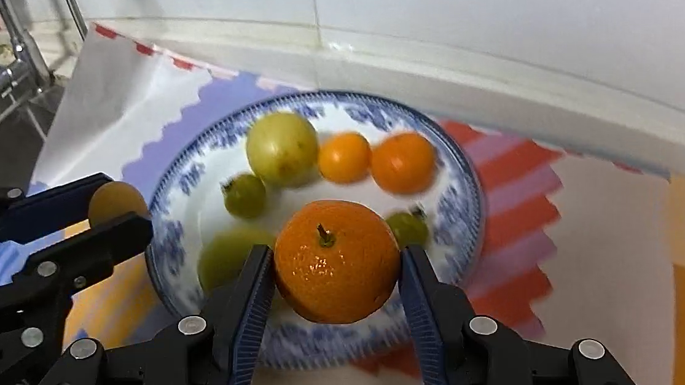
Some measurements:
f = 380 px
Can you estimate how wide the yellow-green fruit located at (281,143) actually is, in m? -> 0.047 metres
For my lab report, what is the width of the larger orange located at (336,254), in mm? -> 38 millimetres
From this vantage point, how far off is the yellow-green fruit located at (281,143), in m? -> 0.232 metres
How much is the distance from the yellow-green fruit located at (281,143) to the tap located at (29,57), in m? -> 0.514 metres
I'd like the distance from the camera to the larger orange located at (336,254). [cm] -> 10.5 centimetres
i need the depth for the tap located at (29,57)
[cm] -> 43.6 centimetres
